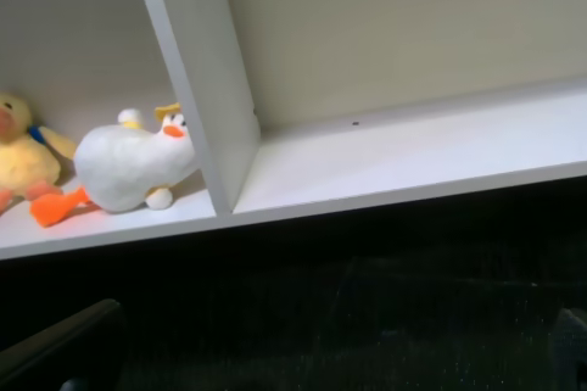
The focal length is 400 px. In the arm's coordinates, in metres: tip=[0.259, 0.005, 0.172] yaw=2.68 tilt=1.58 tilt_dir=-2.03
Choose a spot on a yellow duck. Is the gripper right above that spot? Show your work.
Yellow duck: at (17, 158)
Spot straight below the gripper: below the image
Error right in the image ≈ -0.330 m
Error up in the image ≈ 0.304 m
Image right, in the arm's axes = (cos(yaw), sin(yaw)) = (cos(2.68), sin(2.68)) = (-0.895, 0.445)
Image up, in the arm's axes = (-sin(yaw), cos(yaw)) = (-0.445, -0.895)
Move = error right × image right + error up × image up = -0.330 × (-0.895, 0.445) + 0.304 × (-0.445, -0.895) = (0.160, -0.419) m
New position = tip + move = (0.259, 0.005) + (0.160, -0.419) = (0.419, -0.414) m
Length of the move = √(0.160² + (-0.419)²) = 0.449 m
Lined up (within 0.02 m)? 0.449 ≥ 0.02, so no
